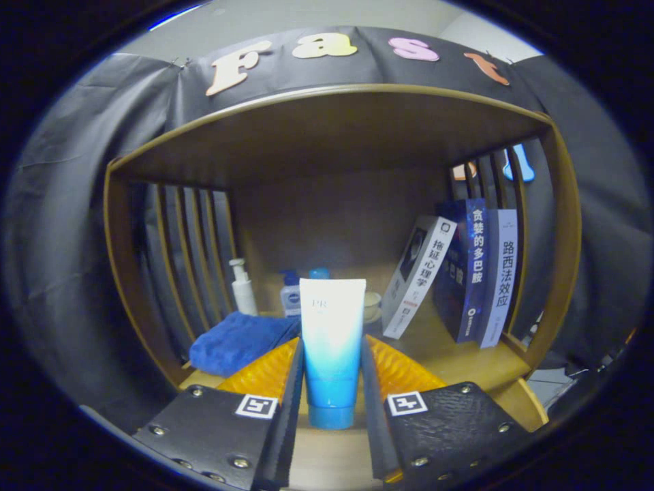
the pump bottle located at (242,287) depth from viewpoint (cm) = 43
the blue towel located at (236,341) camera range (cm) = 30
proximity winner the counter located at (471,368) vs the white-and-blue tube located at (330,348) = white-and-blue tube
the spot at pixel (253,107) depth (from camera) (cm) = 15
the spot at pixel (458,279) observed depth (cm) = 32
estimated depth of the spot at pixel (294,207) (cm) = 51
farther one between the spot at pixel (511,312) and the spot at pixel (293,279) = spot at pixel (293,279)
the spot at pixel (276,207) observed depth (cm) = 51
